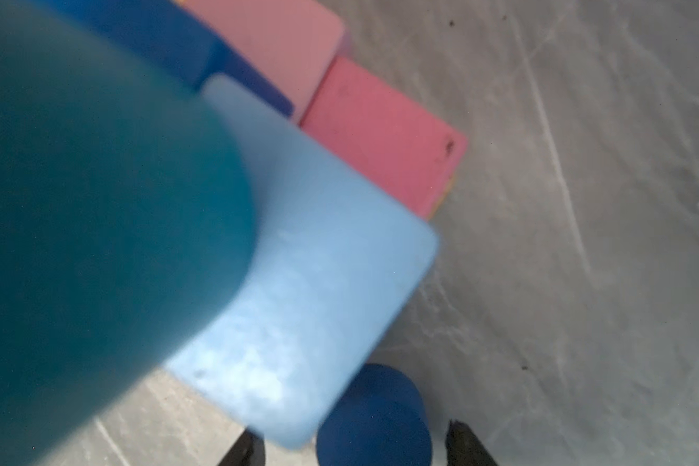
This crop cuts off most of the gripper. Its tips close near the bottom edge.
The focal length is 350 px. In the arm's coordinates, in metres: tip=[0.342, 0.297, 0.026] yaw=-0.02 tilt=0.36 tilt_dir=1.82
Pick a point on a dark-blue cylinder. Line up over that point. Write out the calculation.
Dark-blue cylinder: pixel (374, 436)
Spot straight below the gripper: (353, 442)
Error right in the picture ≈ 0.006 m
Error up in the picture ≈ 0.005 m
Picture right, in the arm's axes = (cos(yaw), sin(yaw)) = (cos(-0.02), sin(-0.02)) = (1.000, -0.020)
Picture up, in the arm's axes = (-sin(yaw), cos(yaw)) = (0.020, 1.000)
Move = error right · picture right + error up · picture up = 0.006 · (1.000, -0.020) + 0.005 · (0.020, 1.000) = (0.006, 0.005) m
Goal = tip + move = (0.342, 0.297) + (0.006, 0.005) = (0.348, 0.302) m
Length of the move = √(0.006² + 0.005²) = 0.008 m
Lined up to begin with (within 0.02 m)? 0.008 < 0.02, so yes
